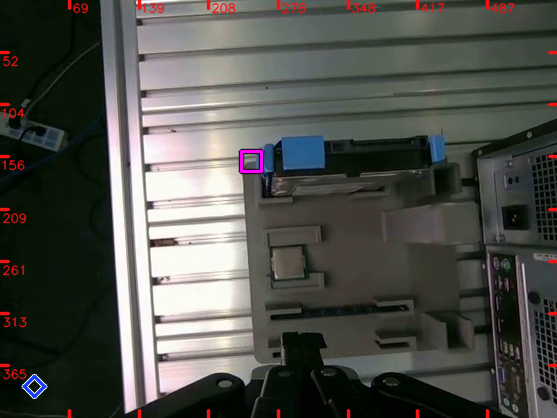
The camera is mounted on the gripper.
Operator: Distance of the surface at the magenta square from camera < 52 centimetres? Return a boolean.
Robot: true
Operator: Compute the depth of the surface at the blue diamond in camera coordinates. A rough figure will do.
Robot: Somewhere near 115 centimetres.
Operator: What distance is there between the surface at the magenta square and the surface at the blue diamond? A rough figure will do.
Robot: Best guess: 126 centimetres.
